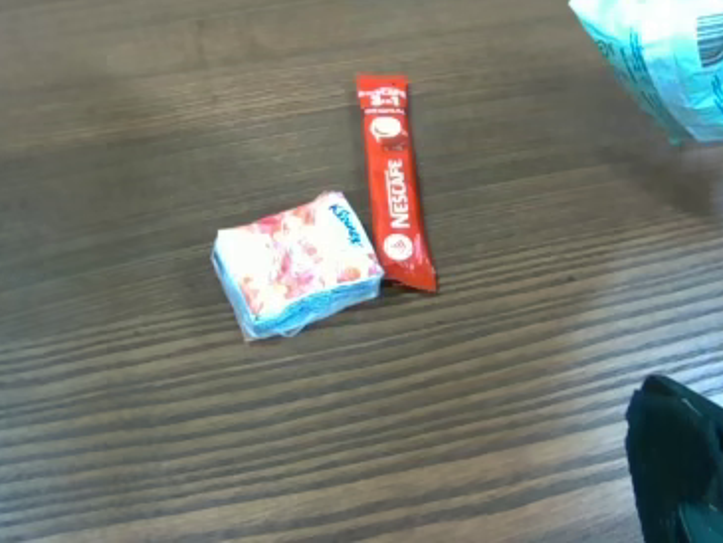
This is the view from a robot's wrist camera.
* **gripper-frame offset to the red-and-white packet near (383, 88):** 5 cm right, 5 cm down, 32 cm forward
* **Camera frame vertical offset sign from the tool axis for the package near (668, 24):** up
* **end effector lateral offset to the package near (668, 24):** 16 cm right
